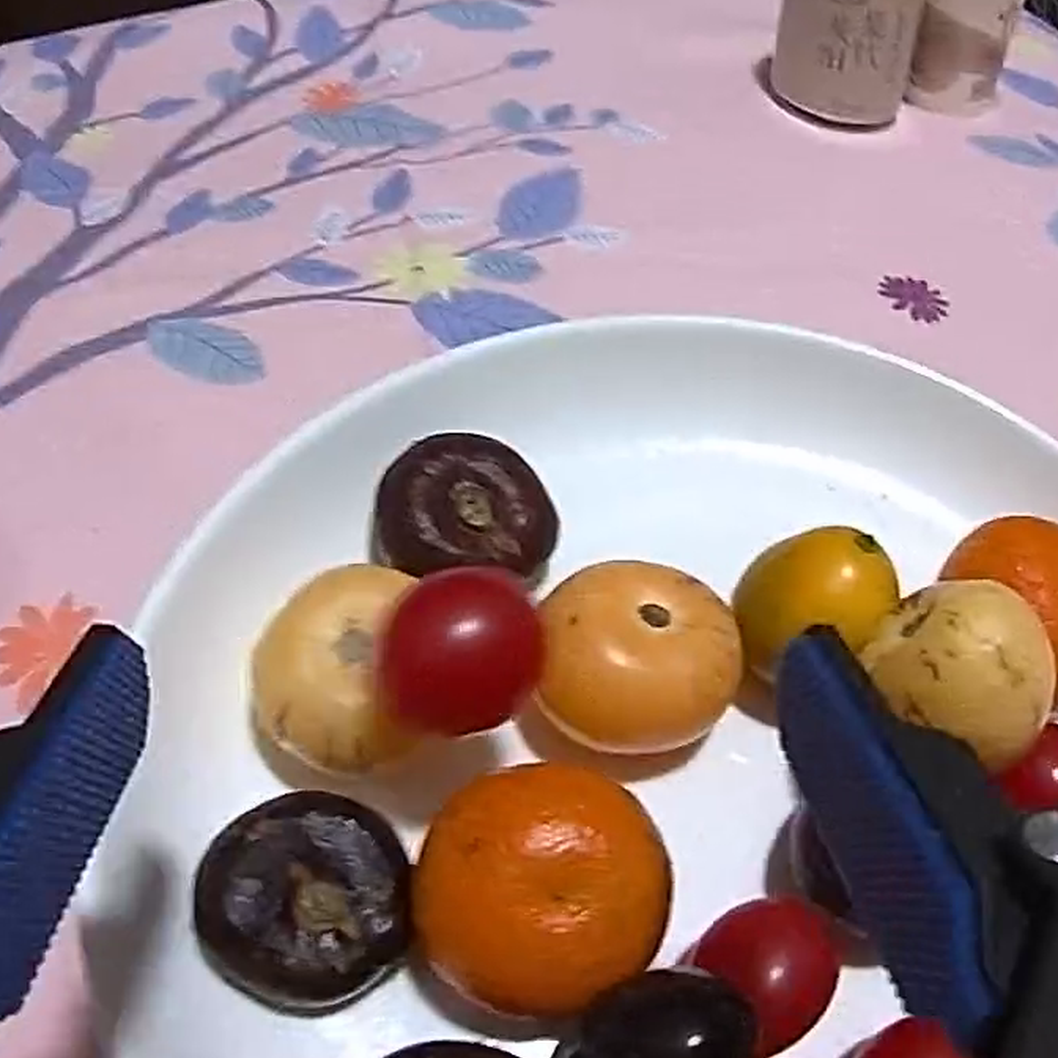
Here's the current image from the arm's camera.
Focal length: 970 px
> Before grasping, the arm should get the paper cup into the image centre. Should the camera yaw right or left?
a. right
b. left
a. right
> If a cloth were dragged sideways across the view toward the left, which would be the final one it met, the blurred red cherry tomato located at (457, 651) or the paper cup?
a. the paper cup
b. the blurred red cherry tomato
b. the blurred red cherry tomato
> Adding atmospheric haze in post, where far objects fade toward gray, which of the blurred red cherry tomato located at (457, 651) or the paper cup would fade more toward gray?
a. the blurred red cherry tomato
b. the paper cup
b. the paper cup
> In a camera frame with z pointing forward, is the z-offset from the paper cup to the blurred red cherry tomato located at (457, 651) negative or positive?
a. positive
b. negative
b. negative
